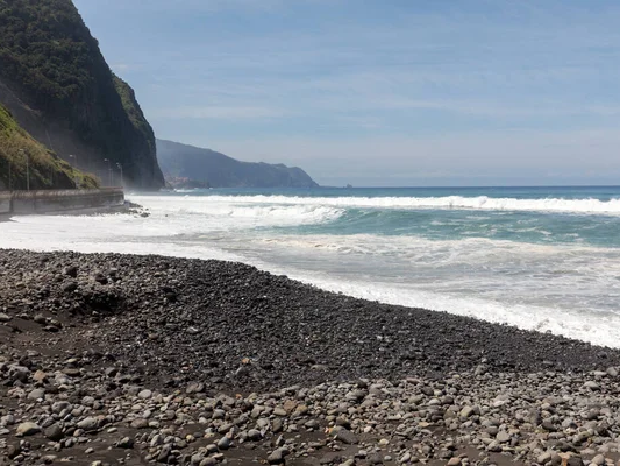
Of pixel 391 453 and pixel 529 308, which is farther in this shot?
pixel 529 308

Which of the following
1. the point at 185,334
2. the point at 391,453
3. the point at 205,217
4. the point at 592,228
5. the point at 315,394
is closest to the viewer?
the point at 391,453

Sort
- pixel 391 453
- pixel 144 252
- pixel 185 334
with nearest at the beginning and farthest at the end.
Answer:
pixel 391 453 → pixel 185 334 → pixel 144 252

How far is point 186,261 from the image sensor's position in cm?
1171

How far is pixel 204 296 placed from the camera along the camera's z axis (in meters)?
9.27

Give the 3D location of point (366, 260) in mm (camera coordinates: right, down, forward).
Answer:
(1700, 816, 17751)

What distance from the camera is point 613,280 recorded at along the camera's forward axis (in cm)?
1405

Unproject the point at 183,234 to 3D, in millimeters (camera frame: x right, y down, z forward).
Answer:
(-5616, 78, 26457)

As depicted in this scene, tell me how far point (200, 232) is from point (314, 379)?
22611 mm

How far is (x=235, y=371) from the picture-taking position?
661 centimetres

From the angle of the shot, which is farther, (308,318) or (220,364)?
(308,318)

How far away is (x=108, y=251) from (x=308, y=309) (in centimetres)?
1000

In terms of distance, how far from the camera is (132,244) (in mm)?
20539

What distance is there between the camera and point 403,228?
3049 cm

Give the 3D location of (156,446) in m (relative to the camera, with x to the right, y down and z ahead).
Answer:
(-1.22, 1.70, 4.75)

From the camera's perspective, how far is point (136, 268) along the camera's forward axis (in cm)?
1065

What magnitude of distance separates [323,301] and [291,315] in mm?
1165

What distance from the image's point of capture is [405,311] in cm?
960

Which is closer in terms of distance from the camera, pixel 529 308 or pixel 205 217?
pixel 529 308

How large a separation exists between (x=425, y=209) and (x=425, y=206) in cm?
577

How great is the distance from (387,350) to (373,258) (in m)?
10.8

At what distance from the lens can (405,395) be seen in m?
5.98

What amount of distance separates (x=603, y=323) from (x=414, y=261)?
314 inches
